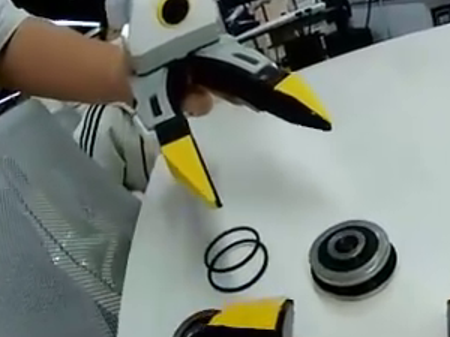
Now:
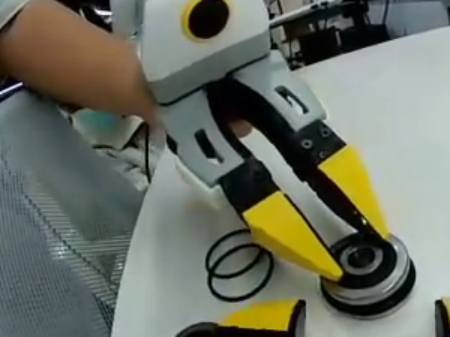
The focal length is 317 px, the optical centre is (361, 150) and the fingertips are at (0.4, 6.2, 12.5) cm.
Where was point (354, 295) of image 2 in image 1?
[340, 277]
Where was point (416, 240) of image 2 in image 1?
[399, 230]
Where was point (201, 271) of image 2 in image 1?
[201, 267]
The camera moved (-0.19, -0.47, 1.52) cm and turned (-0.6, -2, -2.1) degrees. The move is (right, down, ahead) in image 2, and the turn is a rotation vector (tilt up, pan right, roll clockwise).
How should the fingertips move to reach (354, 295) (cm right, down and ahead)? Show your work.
In image 1: (340, 277)
Lens distortion: too large to triangulate
Estimated depth ≈ 12.3 cm
Right of the camera ≈ -0.3 cm
Down from the camera ≈ 6.1 cm
From the fingertips = (right, down, depth) − fingertips = (-0.3, 6.1, 12.3) − (0.4, 6.2, 12.5) = (-0.7, -0.1, -0.2) cm
Is that point where the fingertips would close? yes
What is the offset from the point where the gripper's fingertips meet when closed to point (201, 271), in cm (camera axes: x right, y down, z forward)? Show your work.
In image 1: (201, 267)
Lens distortion: too large to triangulate
Estimated depth ≈ 17.4 cm
Right of the camera ≈ -10.2 cm
Down from the camera ≈ 7.8 cm
From the fingertips = (right, down, depth) − fingertips = (-10.2, 7.8, 17.4) − (0.4, 6.2, 12.5) = (-10.6, 1.6, 4.9) cm
Is that point where the fingertips would close? no
